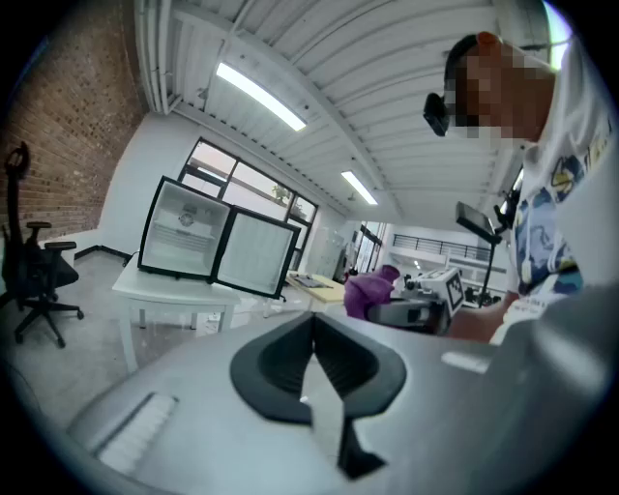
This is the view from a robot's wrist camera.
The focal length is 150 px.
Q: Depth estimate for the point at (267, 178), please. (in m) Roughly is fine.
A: 3.2
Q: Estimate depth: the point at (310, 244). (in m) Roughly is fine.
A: 4.2
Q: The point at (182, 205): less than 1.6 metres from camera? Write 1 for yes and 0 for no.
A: 1
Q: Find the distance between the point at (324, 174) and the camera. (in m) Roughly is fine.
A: 3.0
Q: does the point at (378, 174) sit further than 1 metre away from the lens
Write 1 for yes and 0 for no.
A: 1
